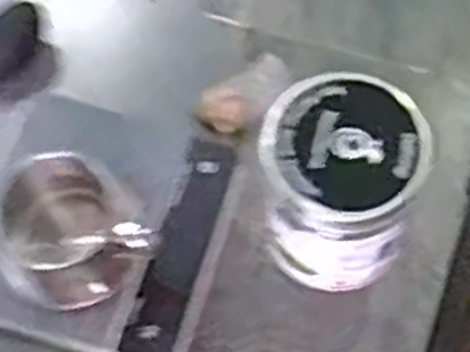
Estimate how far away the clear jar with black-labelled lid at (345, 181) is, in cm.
51.1
